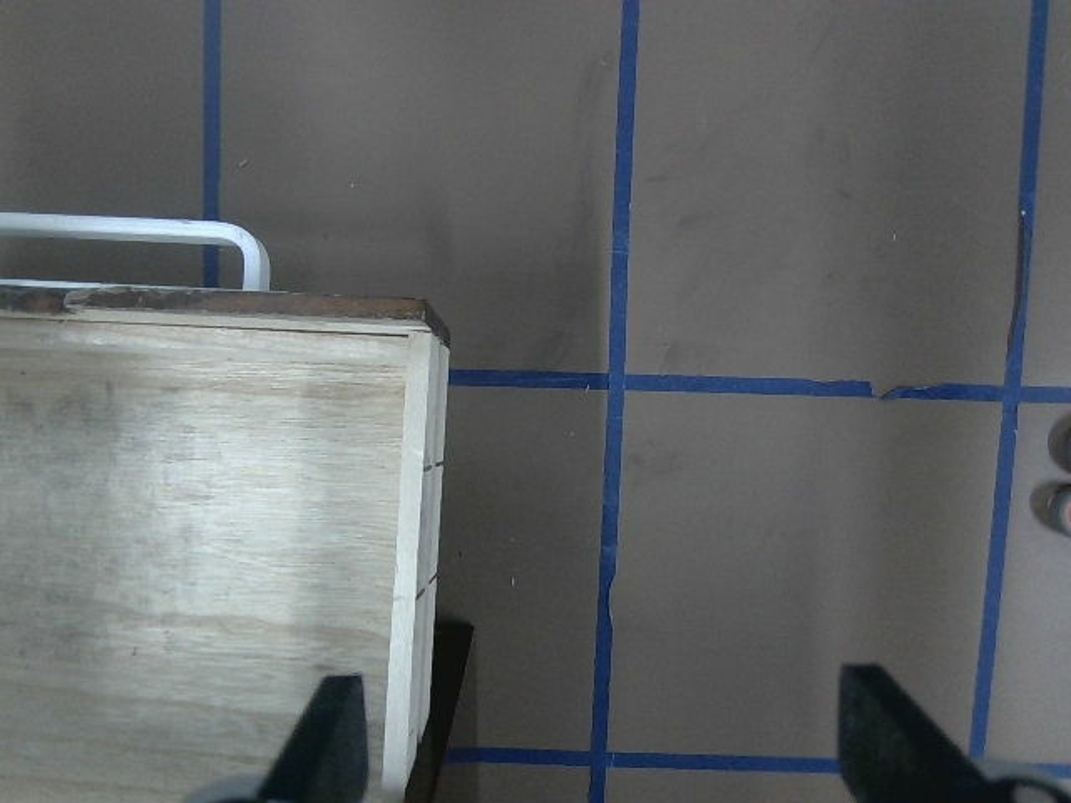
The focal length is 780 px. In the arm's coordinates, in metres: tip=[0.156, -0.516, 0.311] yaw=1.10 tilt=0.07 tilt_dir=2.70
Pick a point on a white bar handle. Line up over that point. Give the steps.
White bar handle: pixel (17, 225)
Spot straight below the gripper: (565, 482)
Error right in the picture ≈ -0.234 m
Error up in the picture ≈ 0.136 m
Picture right, in the arm's axes = (cos(yaw), sin(yaw)) = (cos(1.10), sin(1.10)) = (0.454, 0.891)
Picture up, in the arm's axes = (-sin(yaw), cos(yaw)) = (-0.891, 0.454)
Move = error right × picture right + error up × picture up = -0.234 × (0.454, 0.891) + 0.136 × (-0.891, 0.454) = (-0.227, -0.147) m
Goal = tip + move = (0.156, -0.516) + (-0.227, -0.147) = (-0.071, -0.663) m
Distance to move = √((-0.227)² + (-0.147)²) = 0.270 m
Lined up to begin with (within 0.02 m)? 0.270 ≥ 0.02, so no
